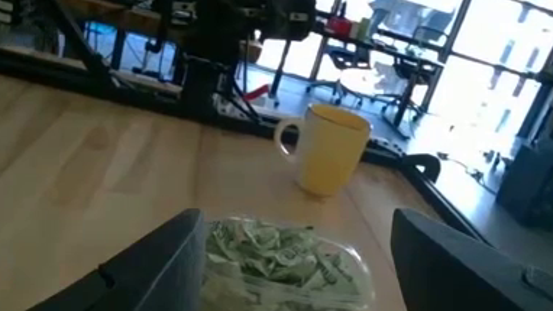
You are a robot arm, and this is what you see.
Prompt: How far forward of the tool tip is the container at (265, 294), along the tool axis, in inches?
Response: 7.0 inches

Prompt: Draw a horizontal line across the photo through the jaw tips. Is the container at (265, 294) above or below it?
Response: Below

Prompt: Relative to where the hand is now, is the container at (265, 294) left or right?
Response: Left

